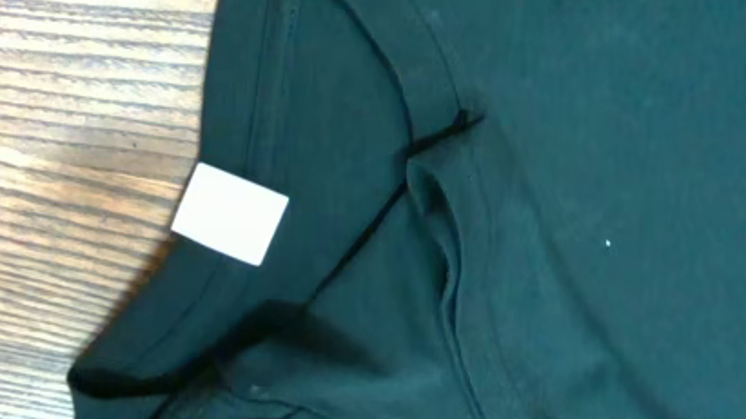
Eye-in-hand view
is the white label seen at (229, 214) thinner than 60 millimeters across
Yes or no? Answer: yes
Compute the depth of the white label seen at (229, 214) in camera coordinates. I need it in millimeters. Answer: 217 millimeters, roughly.
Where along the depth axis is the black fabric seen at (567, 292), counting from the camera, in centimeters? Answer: 23.8 centimeters from the camera.
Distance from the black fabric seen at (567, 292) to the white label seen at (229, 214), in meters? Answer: ~0.138 meters
